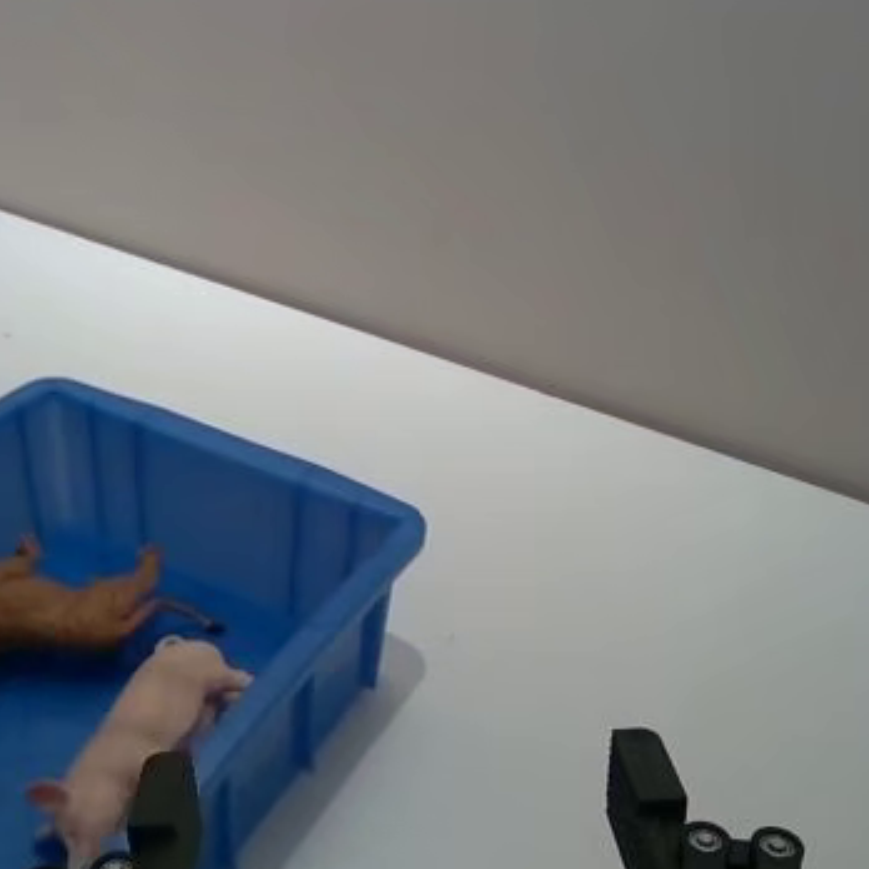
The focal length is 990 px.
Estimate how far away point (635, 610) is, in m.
0.432
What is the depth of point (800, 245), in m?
0.483
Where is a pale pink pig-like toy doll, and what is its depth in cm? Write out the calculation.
Pixel: (171, 702)
Edges: (56, 830), (216, 647)
Apparent size = √((216 − 56)² + (830 − 647)²) = 243 px
Physical size ≈ 8.2 cm
Distance from the camera = focal length × physical size ÷ apparent size = 990 × 8.2 ÷ 243 = 33.4 cm
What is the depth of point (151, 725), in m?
0.319
